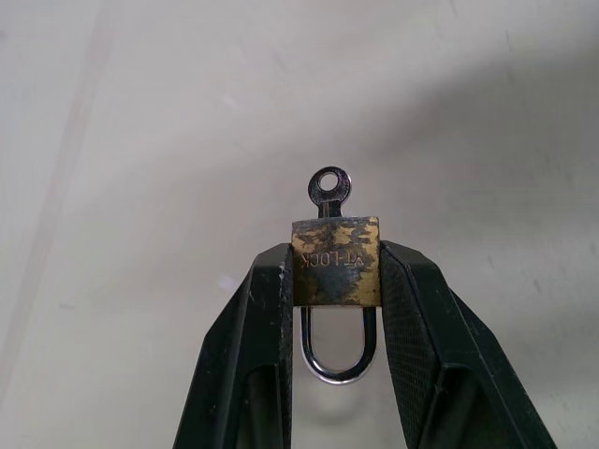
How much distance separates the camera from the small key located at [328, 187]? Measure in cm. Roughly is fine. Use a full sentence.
The small key located at [328, 187] lies at roughly 10 cm from the camera.
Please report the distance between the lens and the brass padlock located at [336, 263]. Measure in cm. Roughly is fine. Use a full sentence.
The brass padlock located at [336, 263] has a depth from the camera of 9 cm.
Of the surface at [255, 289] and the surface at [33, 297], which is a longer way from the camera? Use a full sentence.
In this photo, of the surface at [255, 289] and the surface at [33, 297], the more distant one is the surface at [33, 297].
